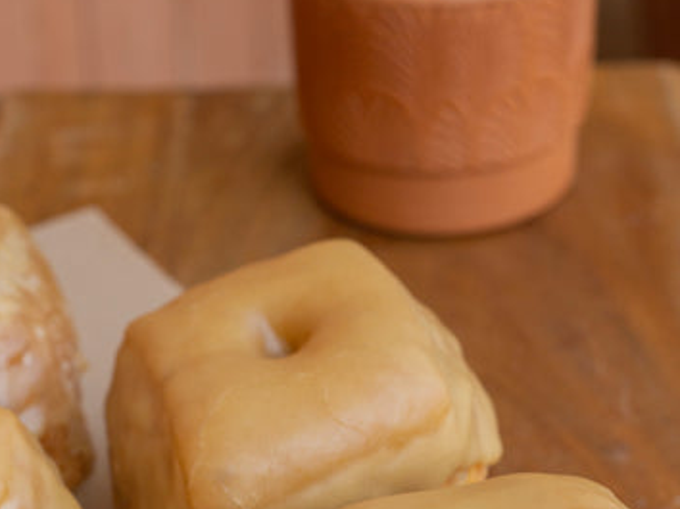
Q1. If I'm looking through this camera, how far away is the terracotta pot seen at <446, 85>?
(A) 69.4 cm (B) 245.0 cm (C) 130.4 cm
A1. A

